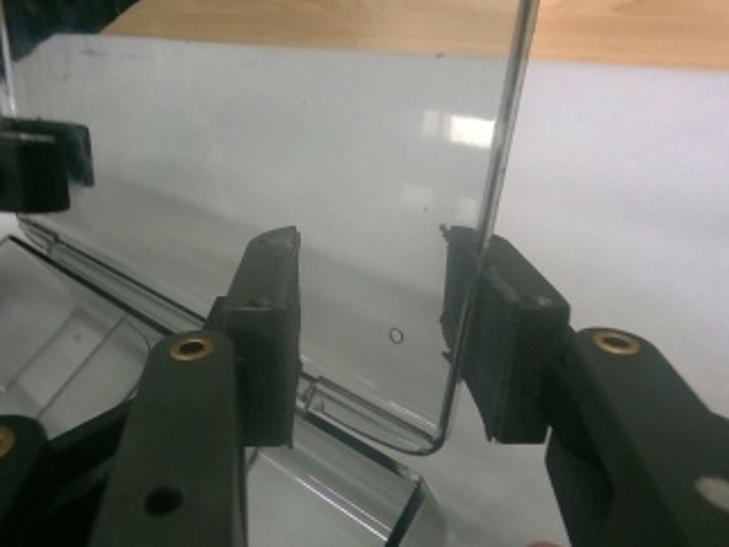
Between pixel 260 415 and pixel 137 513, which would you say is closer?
pixel 137 513

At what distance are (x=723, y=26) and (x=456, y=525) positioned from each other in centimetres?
25.0

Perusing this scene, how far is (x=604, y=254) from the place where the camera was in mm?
158

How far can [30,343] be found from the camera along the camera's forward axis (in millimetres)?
196

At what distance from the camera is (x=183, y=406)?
61 millimetres

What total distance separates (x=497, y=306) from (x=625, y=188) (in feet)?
0.39

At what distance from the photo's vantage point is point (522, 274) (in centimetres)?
8.3

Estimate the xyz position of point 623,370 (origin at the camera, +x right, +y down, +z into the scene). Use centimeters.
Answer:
(3.4, 1.3, 6.7)

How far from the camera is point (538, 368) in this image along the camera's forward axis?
0.08m

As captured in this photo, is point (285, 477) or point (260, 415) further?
point (285, 477)

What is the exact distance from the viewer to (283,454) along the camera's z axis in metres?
0.15

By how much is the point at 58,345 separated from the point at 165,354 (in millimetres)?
164

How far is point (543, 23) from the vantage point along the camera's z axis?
0.900 feet

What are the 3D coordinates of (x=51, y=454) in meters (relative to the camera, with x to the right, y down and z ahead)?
(-0.040, 0.023, 0.060)

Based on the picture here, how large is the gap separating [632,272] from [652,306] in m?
0.01

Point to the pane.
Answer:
(256,160)

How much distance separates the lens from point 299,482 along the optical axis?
0.462ft

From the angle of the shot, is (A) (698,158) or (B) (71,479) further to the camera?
(A) (698,158)
